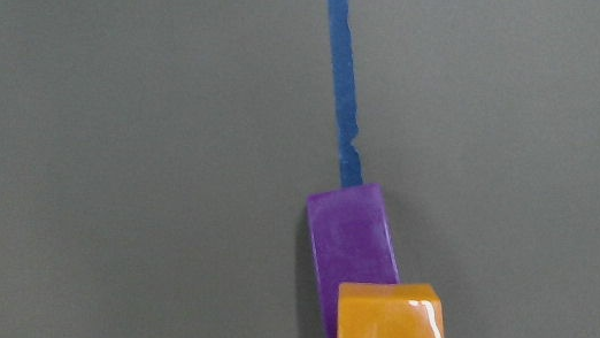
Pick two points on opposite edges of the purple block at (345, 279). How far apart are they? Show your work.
Physical span ≈ 3.2 cm
Endpoints: (317, 284), (397, 272)
Span in pixels = √((397 − 317)² + (284 − 272)²) = 81 px
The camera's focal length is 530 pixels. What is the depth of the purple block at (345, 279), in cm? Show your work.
Depth = focal length × physical span ÷ span in pixels = 530 × 3.2 ÷ 81 = 20.9 cm
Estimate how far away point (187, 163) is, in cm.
24.0
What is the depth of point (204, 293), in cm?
23.3
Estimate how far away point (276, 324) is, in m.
0.231
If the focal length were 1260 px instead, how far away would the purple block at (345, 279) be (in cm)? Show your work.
Depth = focal length × physical span ÷ span in pixels = 1260 × 3.2 ÷ 81 = 49.8 cm
